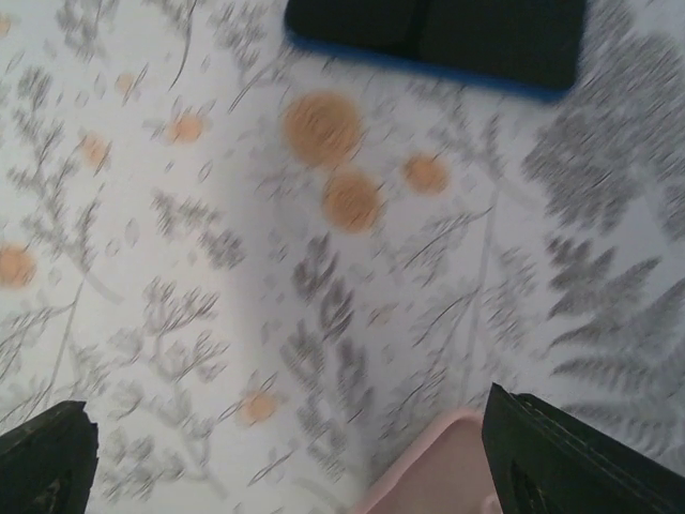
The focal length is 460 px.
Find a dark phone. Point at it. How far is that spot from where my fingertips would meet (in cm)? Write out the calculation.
Where the fingertips would meet: at (298, 424), depth ≈ 9.5 cm
Dark phone: at (496, 43), depth ≈ 22.5 cm
Ahead = object depth − fingertip depth = 22.5 − 9.5 = 13.0 cm
Right of the fingertips ≈ 10.0 cm
Down from the fingertips ≈ -14.1 cm
Straight-line distance = √(ahead² + right² + down²) = √(13.0² + 10.0² + (-14.1)²) = 21.6 cm
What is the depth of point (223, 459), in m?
0.203
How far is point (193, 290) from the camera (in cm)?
21.5
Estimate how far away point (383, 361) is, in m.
0.210
